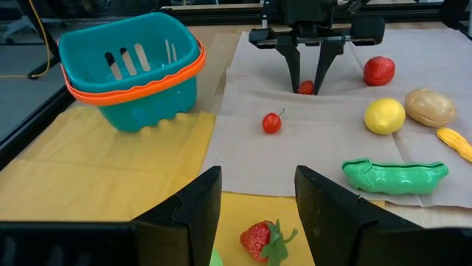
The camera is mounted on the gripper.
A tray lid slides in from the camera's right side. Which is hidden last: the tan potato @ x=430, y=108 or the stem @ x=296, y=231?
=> the stem
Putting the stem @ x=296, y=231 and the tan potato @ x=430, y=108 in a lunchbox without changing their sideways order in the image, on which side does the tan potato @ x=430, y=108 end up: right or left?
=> right
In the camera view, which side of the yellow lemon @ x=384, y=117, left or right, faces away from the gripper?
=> right
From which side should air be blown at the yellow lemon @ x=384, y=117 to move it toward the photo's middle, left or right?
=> right
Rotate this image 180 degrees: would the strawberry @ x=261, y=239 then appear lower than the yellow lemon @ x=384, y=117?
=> no
